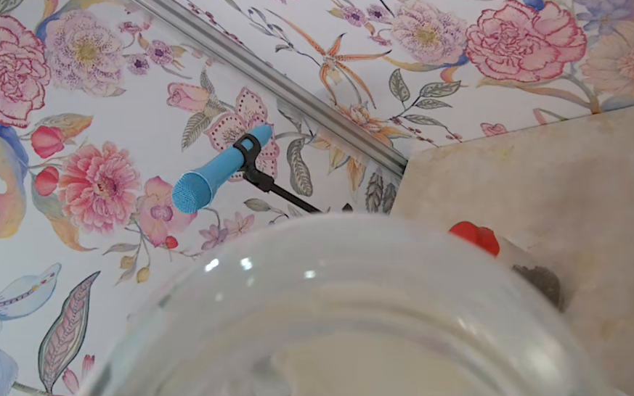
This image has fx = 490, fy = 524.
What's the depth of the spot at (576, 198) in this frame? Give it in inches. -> 23.4 in
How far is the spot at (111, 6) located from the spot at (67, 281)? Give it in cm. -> 42.3 cm
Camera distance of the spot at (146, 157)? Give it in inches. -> 32.8 in
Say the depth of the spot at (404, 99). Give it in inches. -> 31.3 in
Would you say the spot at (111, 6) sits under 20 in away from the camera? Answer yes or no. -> no
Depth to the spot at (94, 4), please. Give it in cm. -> 81.0 cm
